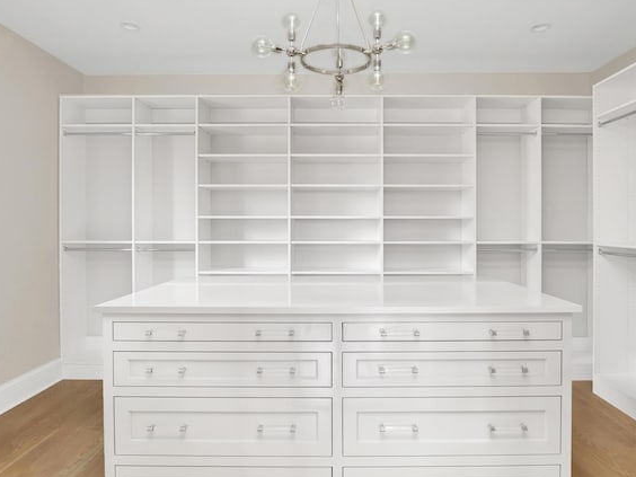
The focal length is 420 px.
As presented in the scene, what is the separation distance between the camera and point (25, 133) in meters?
3.24

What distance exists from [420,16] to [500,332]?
2230 millimetres

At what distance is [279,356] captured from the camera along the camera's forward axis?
70.0 inches

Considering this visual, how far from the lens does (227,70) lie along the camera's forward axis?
3858mm

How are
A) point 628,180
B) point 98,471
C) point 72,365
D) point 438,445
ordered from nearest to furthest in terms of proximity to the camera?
point 438,445, point 98,471, point 628,180, point 72,365

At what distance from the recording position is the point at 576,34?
121 inches

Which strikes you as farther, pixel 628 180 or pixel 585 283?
pixel 585 283

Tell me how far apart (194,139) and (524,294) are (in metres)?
3.13

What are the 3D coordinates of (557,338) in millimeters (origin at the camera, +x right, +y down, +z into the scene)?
(1001, 418, 1741)

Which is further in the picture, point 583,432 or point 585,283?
point 585,283

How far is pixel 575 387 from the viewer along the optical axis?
343 cm

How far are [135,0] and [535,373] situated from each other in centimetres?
310

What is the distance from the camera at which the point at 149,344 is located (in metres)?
1.80

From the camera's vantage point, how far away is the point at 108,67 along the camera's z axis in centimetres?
382

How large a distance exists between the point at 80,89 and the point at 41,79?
56 cm

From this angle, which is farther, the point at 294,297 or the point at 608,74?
the point at 608,74

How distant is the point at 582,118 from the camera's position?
3826mm

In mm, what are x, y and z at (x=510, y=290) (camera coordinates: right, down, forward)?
(990, 266, 2143)

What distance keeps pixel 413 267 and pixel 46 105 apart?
11.2ft

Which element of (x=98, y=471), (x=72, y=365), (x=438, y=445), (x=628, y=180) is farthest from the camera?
(x=72, y=365)

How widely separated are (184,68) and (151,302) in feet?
8.95

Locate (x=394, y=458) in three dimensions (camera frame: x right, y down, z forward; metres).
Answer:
(0.32, 0.91, 1.76)

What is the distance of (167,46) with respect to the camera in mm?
3378
